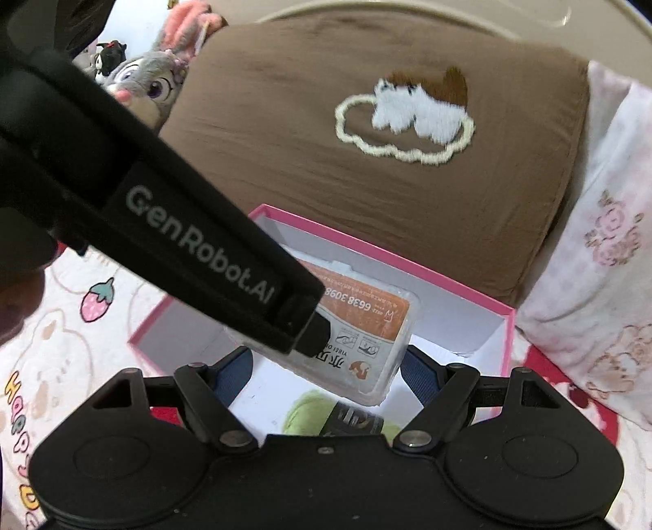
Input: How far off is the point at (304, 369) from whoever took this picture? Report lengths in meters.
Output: 0.124 meters
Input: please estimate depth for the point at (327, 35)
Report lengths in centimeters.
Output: 30.7 centimeters
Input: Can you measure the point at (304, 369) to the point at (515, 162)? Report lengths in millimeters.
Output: 274 millimeters
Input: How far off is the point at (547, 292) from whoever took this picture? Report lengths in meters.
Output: 0.297 meters
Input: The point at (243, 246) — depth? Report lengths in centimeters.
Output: 6.6 centimeters
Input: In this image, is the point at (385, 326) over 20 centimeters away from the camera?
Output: no
